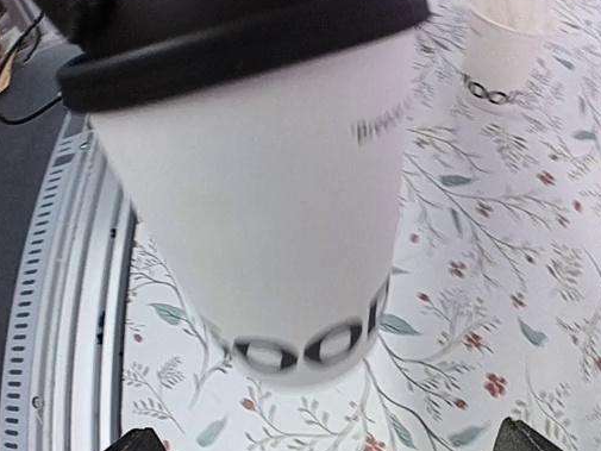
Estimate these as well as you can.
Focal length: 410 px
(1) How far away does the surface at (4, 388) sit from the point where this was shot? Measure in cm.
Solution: Roughly 28.1 centimeters
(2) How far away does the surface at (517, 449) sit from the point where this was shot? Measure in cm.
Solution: Roughly 7.5 centimeters
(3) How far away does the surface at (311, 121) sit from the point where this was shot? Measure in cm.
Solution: Roughly 6.9 centimeters
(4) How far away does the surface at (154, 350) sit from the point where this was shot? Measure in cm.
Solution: Roughly 29.0 centimeters
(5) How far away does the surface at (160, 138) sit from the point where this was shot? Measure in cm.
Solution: Roughly 6.7 centimeters
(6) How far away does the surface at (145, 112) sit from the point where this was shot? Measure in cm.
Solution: Roughly 6.3 centimeters
